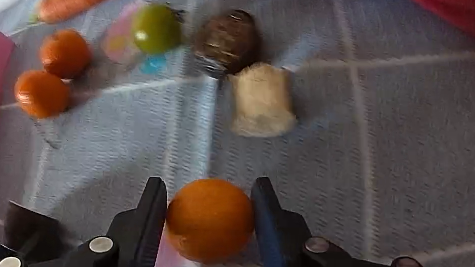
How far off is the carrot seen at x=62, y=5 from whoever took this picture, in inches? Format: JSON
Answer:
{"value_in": 10.2}
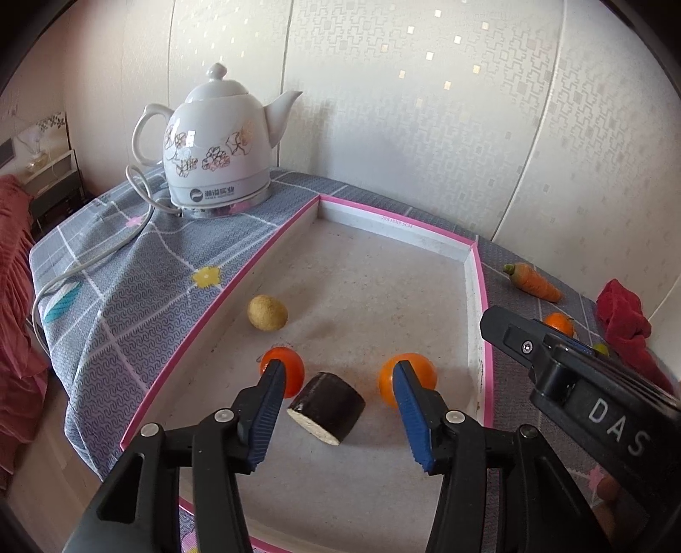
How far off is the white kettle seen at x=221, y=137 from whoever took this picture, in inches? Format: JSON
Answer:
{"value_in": 8.9}
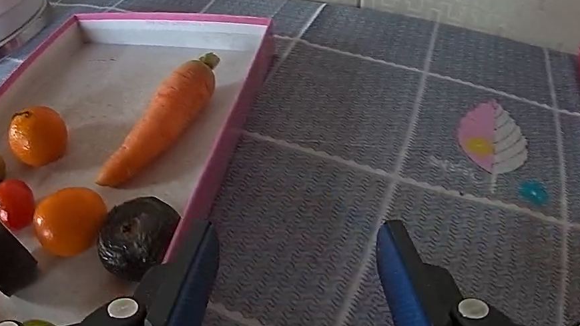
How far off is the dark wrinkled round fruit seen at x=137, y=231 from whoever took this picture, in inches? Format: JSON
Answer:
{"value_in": 6.7}
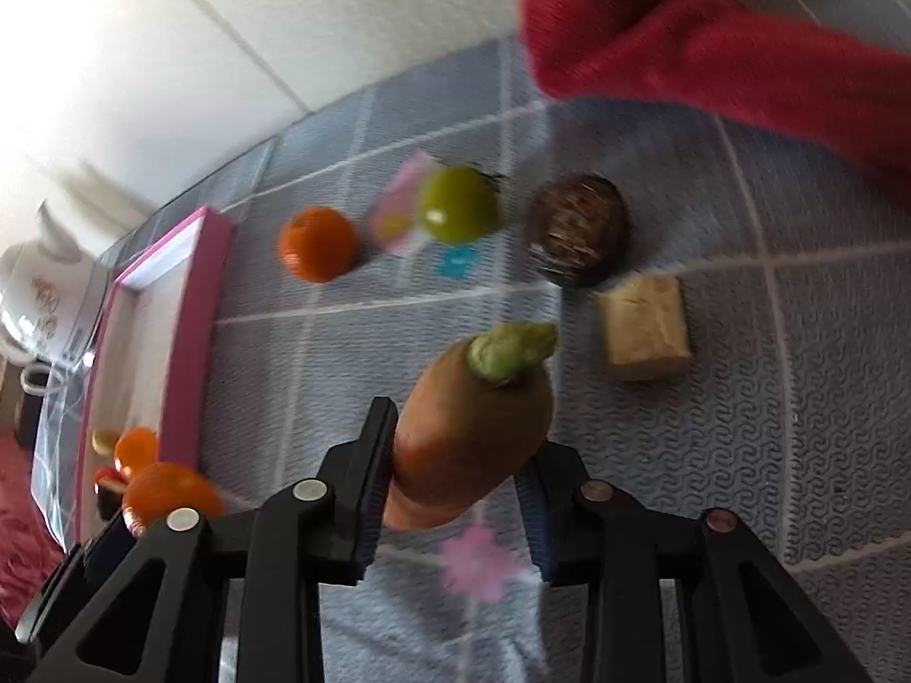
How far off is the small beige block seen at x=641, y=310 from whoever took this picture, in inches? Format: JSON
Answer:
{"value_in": 4.4}
